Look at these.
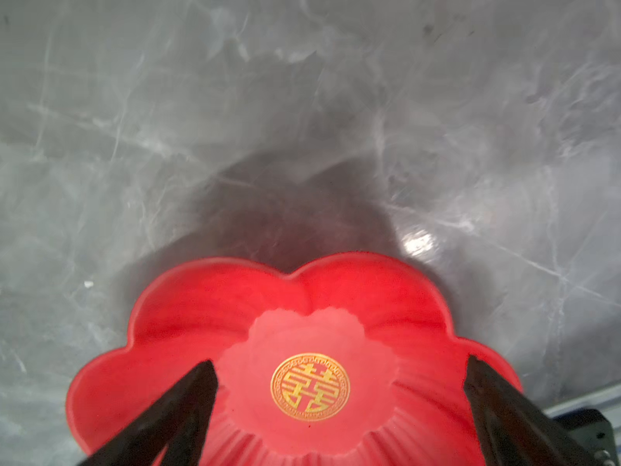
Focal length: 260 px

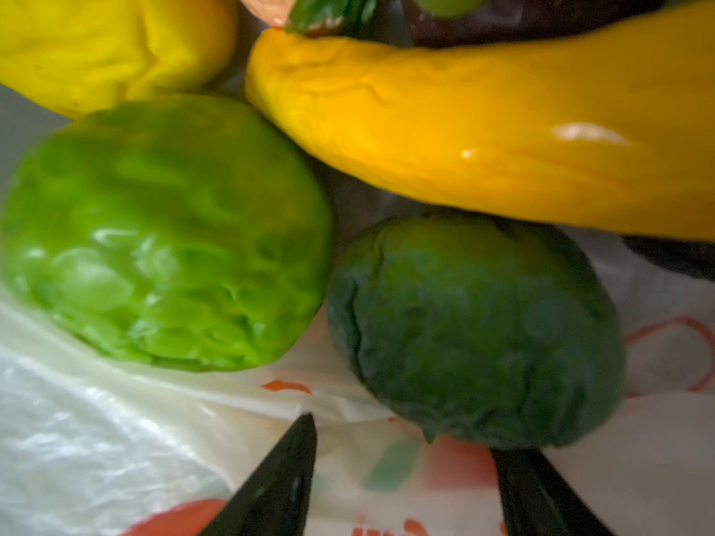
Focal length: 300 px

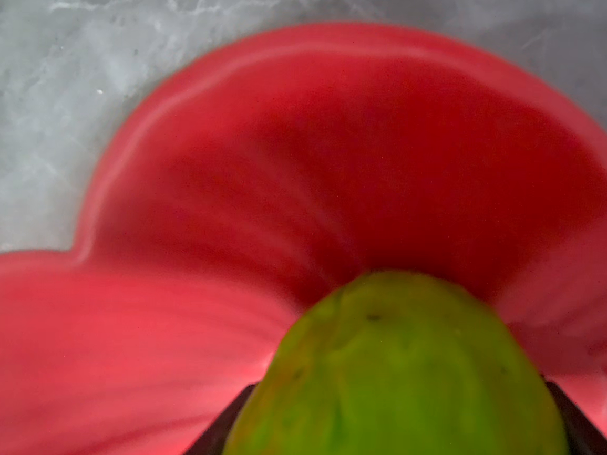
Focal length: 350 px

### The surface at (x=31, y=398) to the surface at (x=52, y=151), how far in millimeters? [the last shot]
approx. 70 millimetres

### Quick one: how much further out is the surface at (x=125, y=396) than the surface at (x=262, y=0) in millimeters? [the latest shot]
approx. 27 millimetres

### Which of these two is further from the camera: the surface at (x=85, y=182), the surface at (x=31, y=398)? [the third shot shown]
the surface at (x=85, y=182)

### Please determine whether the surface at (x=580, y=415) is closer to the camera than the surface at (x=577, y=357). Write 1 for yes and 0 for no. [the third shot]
1

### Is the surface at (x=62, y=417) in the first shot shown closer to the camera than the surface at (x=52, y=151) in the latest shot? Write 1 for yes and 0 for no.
0

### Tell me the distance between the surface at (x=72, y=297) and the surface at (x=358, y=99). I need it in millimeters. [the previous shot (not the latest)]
approx. 66 millimetres

